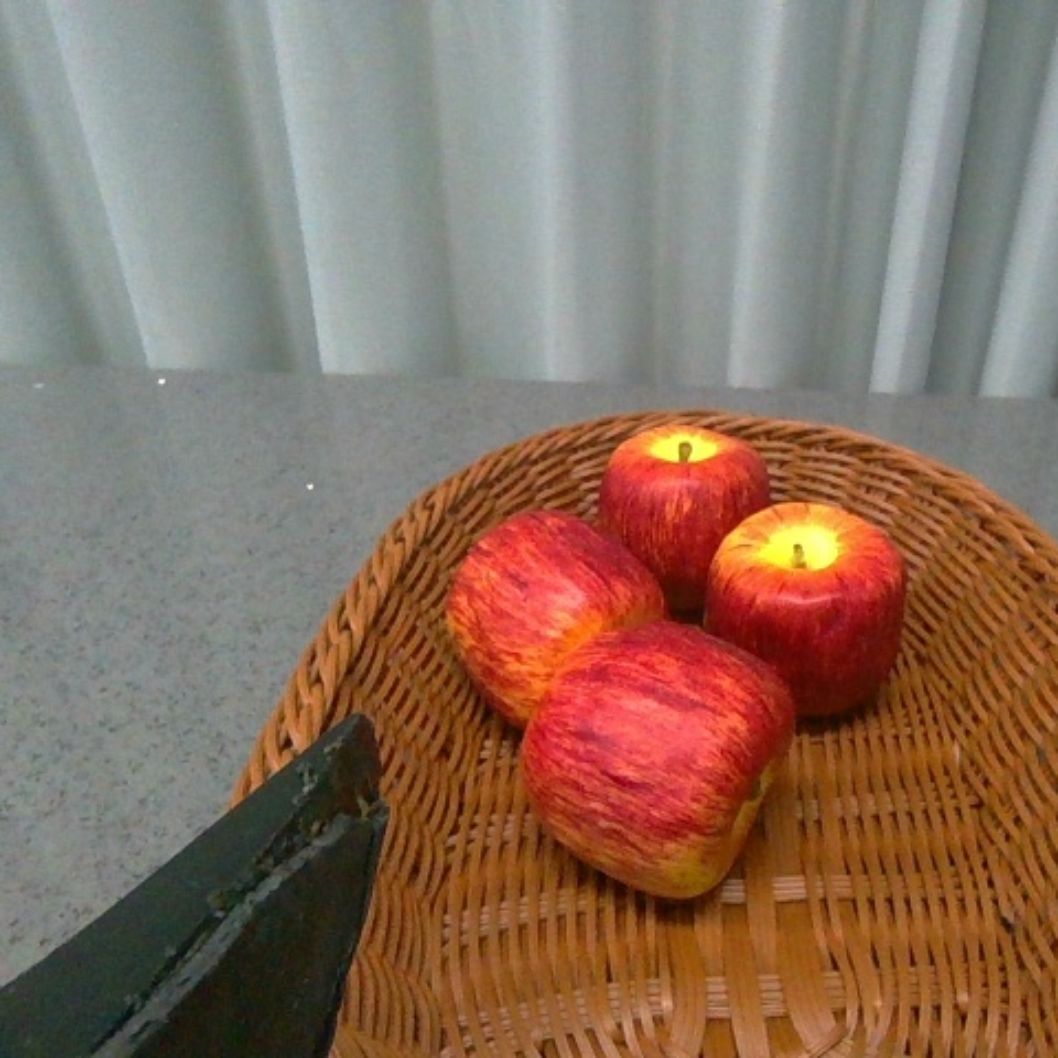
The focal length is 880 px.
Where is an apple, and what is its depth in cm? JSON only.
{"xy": [655, 748], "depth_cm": 21.6}
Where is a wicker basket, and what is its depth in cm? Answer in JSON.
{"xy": [924, 898], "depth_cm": 24.6}
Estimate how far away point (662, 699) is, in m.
0.220
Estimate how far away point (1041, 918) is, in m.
0.231
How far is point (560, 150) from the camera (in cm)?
55.2
